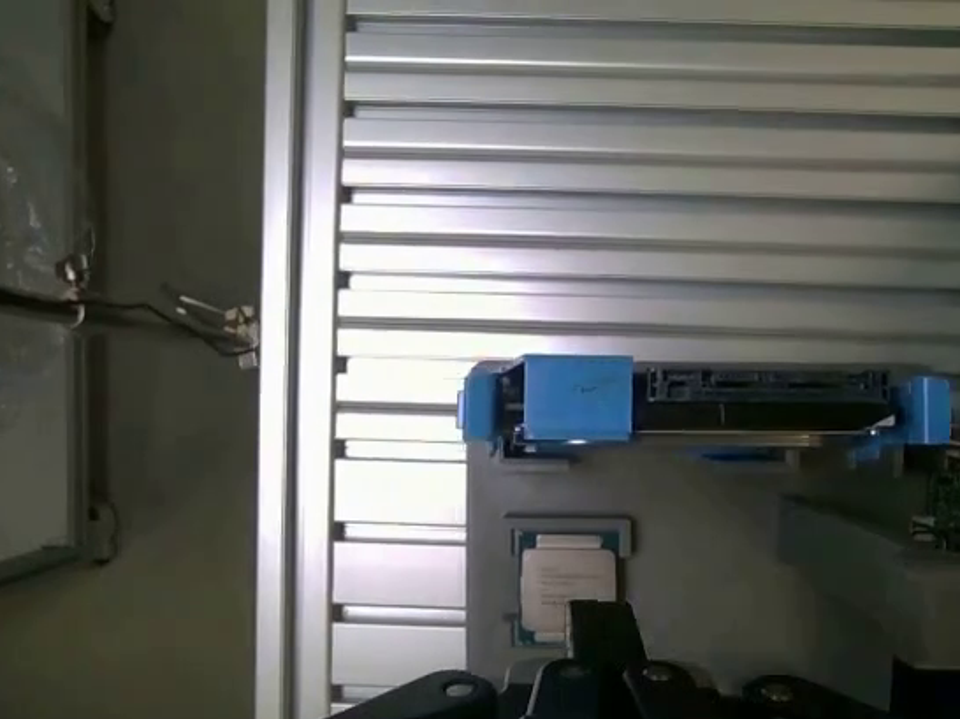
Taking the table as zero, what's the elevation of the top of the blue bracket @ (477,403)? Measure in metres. 0.167 m
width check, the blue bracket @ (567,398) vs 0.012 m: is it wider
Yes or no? Yes
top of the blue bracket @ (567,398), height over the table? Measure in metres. 0.162 m
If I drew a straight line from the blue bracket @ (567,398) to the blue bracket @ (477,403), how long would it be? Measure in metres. 0.022 m
